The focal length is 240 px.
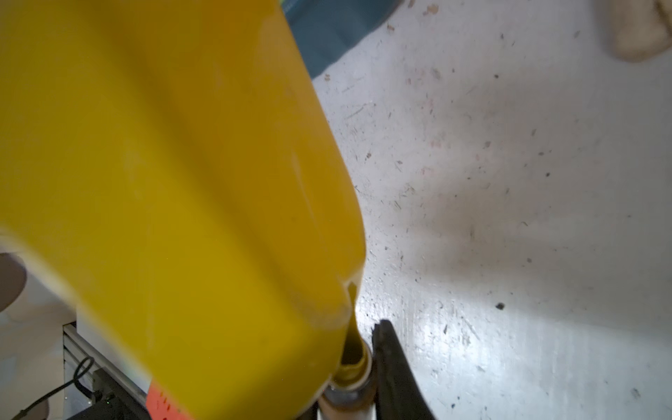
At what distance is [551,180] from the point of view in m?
0.116

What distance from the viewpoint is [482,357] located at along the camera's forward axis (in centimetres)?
13.1

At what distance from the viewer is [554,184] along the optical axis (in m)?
0.115

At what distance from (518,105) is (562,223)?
0.059 m

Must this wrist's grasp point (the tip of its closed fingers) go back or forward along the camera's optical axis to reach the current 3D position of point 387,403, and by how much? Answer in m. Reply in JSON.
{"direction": "back", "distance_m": 0.034}

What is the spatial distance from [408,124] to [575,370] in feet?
0.474

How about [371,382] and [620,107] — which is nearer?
[371,382]

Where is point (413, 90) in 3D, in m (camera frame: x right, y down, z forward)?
(0.045, -0.067, 0.147)

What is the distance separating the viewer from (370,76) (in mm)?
161

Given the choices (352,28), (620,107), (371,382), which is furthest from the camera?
(352,28)

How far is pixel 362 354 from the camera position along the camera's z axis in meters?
0.070

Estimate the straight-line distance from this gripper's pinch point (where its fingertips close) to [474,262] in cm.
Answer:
8.6

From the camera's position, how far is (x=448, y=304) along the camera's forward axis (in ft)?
0.456

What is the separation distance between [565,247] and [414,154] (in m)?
0.086

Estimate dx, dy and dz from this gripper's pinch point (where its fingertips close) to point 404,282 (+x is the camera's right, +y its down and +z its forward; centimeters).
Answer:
(4.0, -0.4, 5.6)

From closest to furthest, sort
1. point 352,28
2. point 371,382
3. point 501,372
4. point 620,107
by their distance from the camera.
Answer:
point 371,382
point 620,107
point 501,372
point 352,28

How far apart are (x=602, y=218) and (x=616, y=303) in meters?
0.036

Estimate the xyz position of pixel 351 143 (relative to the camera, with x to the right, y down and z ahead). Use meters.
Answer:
(0.007, -0.041, 0.168)

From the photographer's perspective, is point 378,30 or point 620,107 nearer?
point 620,107

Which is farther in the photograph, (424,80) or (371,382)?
(424,80)

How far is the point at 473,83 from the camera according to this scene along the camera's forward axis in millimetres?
131

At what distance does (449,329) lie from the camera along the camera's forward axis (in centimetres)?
13.9

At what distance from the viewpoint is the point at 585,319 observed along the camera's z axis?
0.111 metres

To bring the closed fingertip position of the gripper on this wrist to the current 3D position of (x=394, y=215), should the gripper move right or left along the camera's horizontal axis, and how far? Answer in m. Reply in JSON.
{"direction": "right", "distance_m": 0.034}

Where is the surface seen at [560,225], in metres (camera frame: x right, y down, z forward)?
(0.107, 0.009, 0.114)

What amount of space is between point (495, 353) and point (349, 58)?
0.637ft

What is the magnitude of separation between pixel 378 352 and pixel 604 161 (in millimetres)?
128
